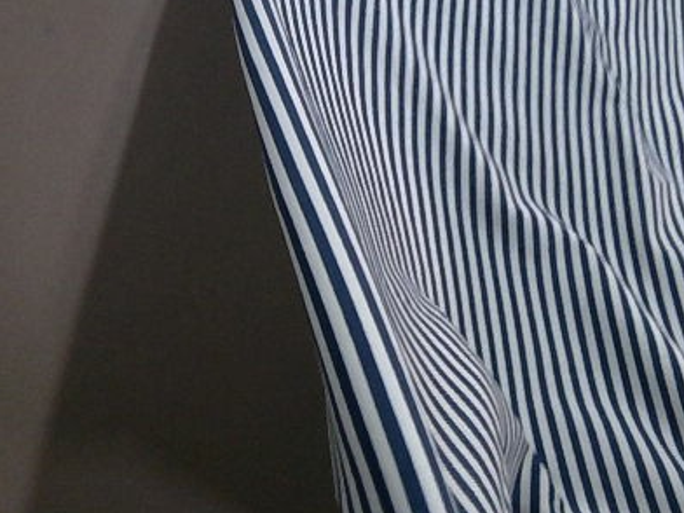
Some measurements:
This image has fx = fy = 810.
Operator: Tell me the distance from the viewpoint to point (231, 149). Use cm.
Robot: I'd estimate 32.0cm.
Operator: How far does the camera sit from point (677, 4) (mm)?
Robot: The camera is 407mm from point (677, 4).
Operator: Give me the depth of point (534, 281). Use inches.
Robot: Around 12.6in.
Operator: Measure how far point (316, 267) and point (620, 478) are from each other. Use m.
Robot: About 0.152m apart.
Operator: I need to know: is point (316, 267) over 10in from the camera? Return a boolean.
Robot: false
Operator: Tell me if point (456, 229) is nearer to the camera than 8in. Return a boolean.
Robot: false
